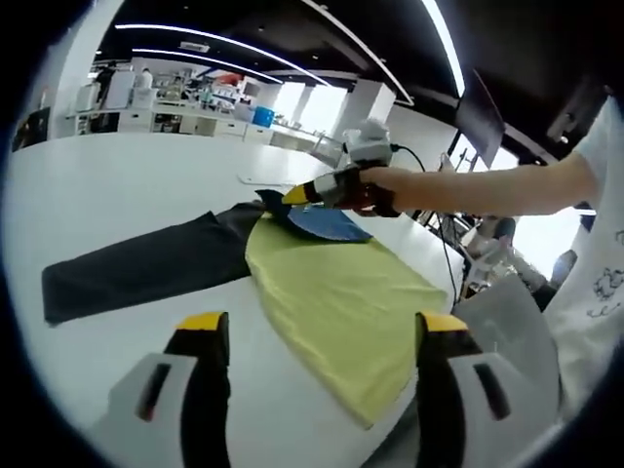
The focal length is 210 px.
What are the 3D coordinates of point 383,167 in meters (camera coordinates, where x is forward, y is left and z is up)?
(0.291, -0.095, 0.093)

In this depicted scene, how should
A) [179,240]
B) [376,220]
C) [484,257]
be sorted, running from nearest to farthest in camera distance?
[179,240], [376,220], [484,257]

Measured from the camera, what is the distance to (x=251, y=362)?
162mm

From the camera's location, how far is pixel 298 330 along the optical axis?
21.7 centimetres

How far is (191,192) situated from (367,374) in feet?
1.50

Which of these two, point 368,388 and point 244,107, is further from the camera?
point 244,107

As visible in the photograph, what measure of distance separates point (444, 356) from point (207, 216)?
363 millimetres

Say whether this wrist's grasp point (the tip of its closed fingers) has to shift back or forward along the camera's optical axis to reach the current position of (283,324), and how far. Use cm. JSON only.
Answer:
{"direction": "forward", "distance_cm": 9.1}

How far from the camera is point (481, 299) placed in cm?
33.3

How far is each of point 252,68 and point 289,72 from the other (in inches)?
47.49

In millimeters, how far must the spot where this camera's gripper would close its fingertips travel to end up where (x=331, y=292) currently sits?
180

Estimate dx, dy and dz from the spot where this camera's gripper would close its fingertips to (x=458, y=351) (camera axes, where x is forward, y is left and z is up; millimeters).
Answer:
(-63, -62, -2)

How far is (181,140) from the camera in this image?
0.68 meters

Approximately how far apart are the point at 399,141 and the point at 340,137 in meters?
1.61

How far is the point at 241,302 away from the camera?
0.724 feet

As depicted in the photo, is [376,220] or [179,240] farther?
[376,220]

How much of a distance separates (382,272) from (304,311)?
0.702ft

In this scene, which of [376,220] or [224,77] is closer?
[376,220]

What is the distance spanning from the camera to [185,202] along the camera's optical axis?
0.34m

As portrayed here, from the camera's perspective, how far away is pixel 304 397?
148 millimetres

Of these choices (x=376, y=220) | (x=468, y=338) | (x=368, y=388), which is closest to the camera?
(x=468, y=338)

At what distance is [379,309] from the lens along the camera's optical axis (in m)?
0.30

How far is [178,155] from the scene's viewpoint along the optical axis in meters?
0.54

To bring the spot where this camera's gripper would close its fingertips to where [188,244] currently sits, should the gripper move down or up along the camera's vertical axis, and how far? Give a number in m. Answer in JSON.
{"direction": "up", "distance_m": 0.028}

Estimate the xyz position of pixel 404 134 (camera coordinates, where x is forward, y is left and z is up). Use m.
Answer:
(4.612, -2.166, 2.455)

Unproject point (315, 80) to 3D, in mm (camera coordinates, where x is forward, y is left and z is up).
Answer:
(5104, 156, 4542)

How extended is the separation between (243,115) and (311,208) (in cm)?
273.2
